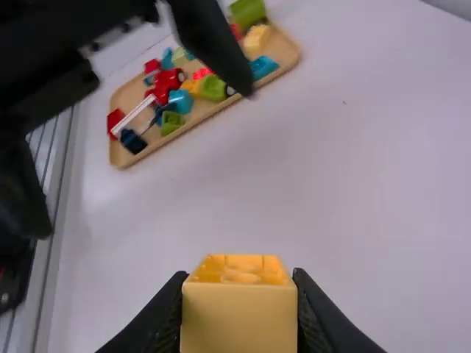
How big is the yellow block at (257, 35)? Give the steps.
Physical size ≈ 5.5 cm
Edge pixels: (248, 51), (265, 25)
Size in pixels = √((265 − 248)² + (51 − 25)²) = 31 px
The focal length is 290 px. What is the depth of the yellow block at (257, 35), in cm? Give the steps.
Depth = focal length × physical size / size in pixels = 290 × 5.5 / 31 = 51.5 cm
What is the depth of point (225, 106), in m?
0.470
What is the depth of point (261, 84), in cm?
46.1
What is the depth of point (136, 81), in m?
0.664
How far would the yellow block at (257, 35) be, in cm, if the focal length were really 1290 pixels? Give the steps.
Depth = focal length × physical size / size in pixels = 1290 × 5.5 / 31 = 228.9 cm
